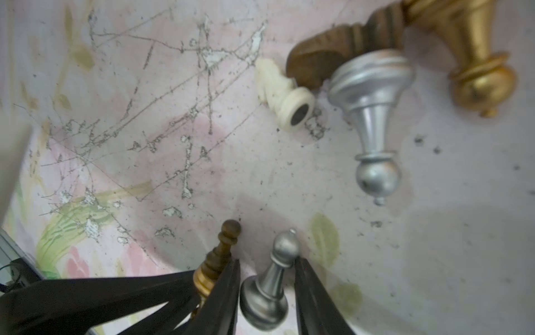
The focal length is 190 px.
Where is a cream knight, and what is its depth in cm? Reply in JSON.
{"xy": [282, 93], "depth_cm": 7.5}
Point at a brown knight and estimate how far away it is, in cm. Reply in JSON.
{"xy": [318, 58], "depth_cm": 6.6}
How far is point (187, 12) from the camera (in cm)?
10.1
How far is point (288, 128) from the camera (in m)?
0.077
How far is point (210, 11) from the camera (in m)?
0.096
